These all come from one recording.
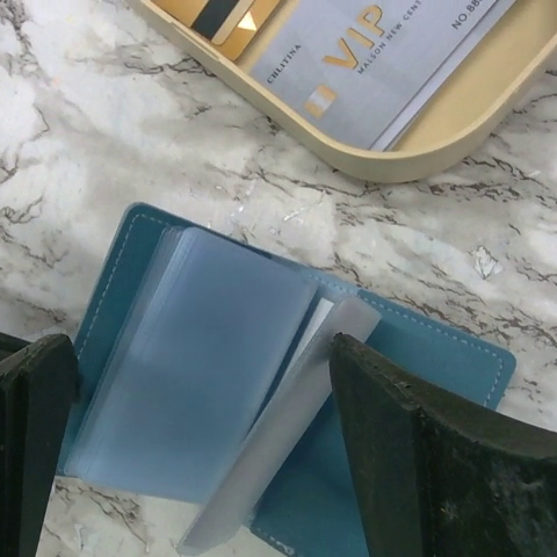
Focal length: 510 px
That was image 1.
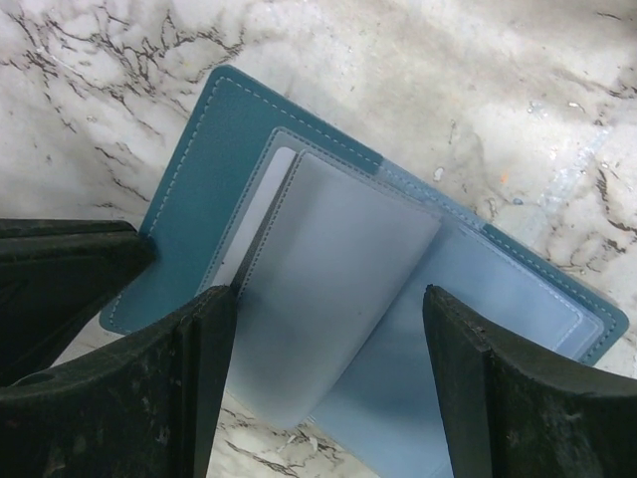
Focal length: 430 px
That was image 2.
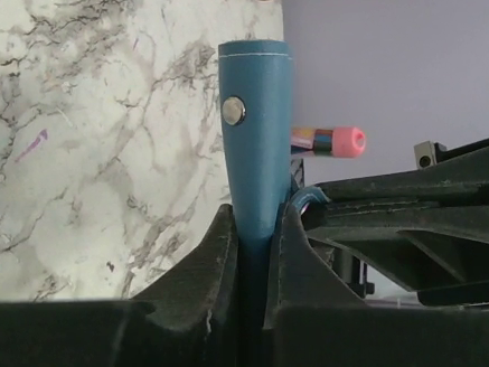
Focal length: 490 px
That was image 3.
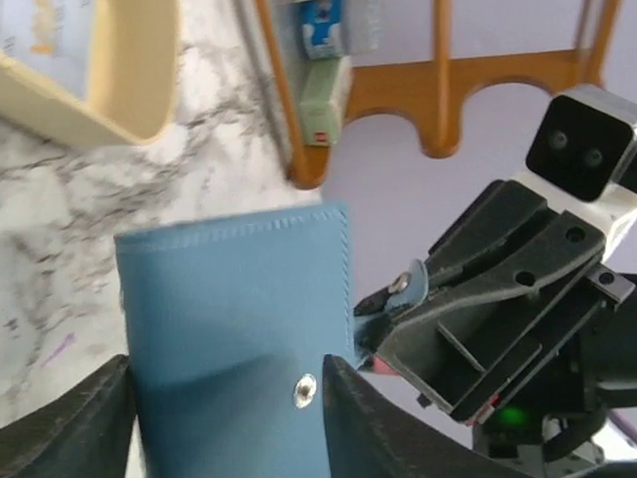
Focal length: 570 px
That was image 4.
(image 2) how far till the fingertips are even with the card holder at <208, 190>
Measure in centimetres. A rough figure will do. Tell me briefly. I'd say 2 cm.
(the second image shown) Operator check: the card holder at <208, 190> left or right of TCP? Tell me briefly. I'm going with left.
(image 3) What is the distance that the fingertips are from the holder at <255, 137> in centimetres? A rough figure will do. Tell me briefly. approx 4 cm
